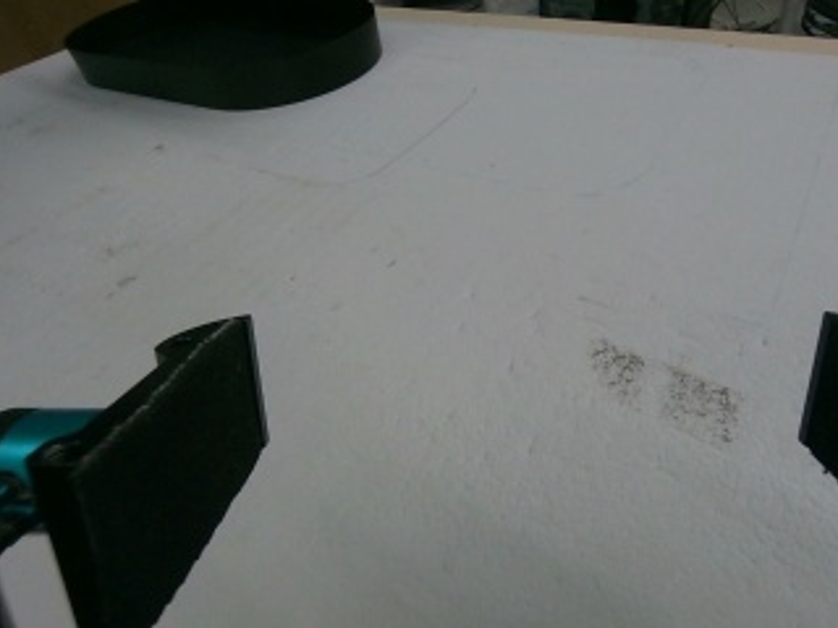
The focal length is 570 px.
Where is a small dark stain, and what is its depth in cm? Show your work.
Location: (616, 362)
Edge pixels: (590, 357), (637, 381)
Span in the image = sqrt((637 - 590)^2 + (381 - 357)^2) = 53 px
Real span ≈ 1.7 cm
Depth = focal length * real span / span in the image = 570 * 1.7 / 53 = 18.3 cm
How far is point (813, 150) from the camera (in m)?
0.276
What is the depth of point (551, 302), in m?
0.220
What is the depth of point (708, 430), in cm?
17.2
